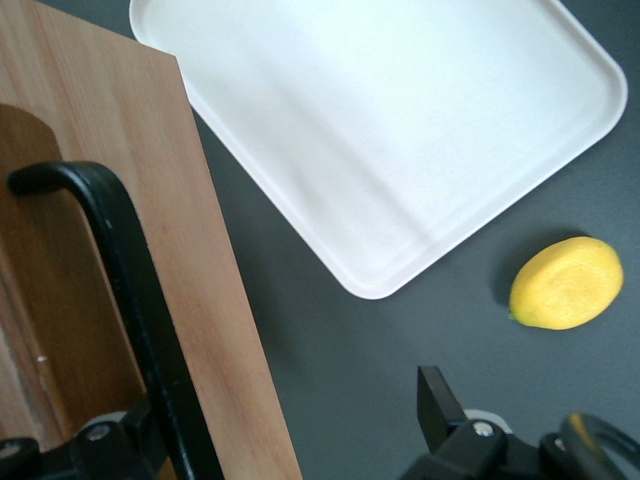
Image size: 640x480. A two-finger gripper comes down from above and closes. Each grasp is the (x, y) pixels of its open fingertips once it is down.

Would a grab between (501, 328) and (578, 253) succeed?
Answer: No

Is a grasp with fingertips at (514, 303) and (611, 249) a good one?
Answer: No

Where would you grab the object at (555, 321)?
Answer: [[523, 238], [611, 306]]

